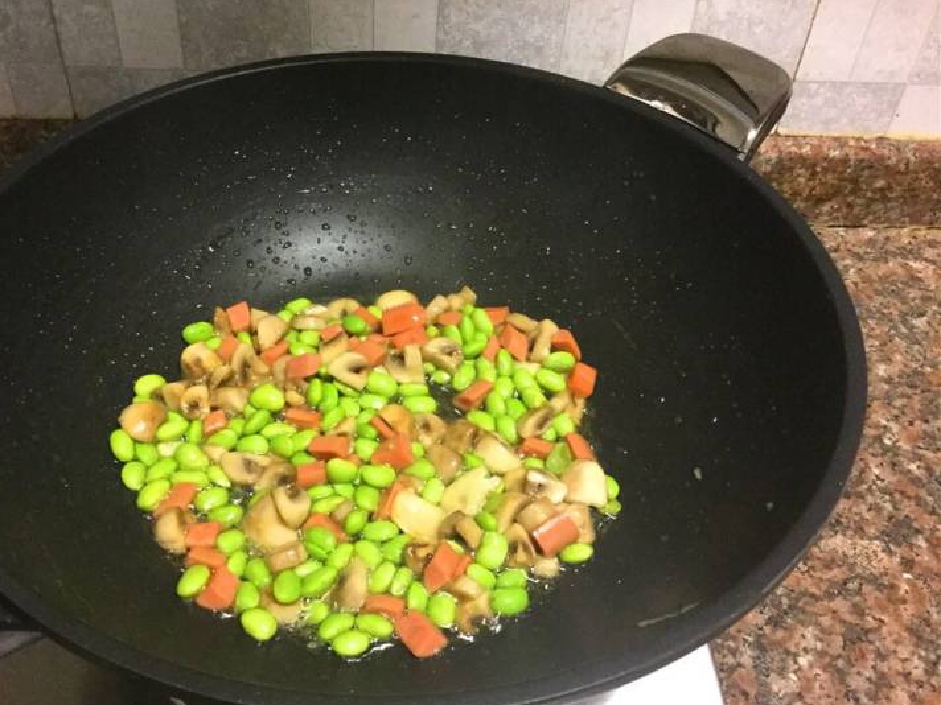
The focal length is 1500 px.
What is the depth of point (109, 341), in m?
0.619
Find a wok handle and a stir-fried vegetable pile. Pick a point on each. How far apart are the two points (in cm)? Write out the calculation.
Wok handle: pixel (709, 87), depth ≈ 58.3 cm
Stir-fried vegetable pile: pixel (369, 466), depth ≈ 60.3 cm
Gap in the image plane ≈ 19.9 cm
Depth gap = 60.3 - 58.3 = 2.0 cm
Distance = √(gap in the image plane² + depth gap²) = √(19.9² + 2.0²) = 20.0 cm
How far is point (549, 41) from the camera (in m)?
0.651
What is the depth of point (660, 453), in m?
0.604
